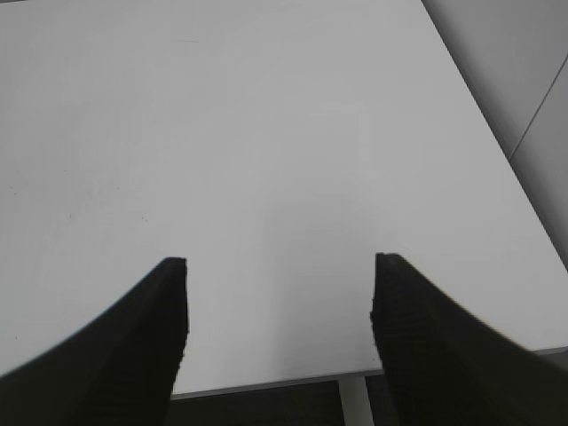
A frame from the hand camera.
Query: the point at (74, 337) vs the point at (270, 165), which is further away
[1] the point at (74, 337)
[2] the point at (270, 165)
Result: 2
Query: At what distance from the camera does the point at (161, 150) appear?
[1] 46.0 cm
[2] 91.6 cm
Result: 1
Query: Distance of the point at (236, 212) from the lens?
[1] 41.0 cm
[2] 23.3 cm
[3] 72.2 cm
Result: 1
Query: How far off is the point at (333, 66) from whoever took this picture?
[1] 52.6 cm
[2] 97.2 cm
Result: 1
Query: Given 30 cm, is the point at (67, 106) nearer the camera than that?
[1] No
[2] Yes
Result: 1
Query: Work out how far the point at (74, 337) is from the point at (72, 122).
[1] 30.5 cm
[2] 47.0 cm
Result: 2
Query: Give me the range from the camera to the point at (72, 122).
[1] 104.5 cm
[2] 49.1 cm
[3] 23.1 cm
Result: 2
